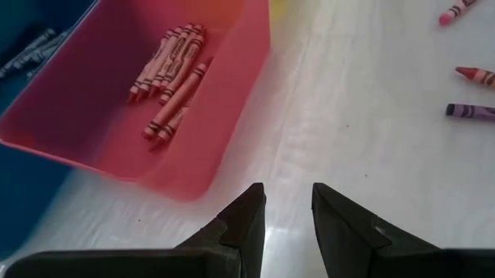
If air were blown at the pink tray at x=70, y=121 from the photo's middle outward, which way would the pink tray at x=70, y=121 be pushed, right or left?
left
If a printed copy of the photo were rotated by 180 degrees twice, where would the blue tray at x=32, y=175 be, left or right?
left
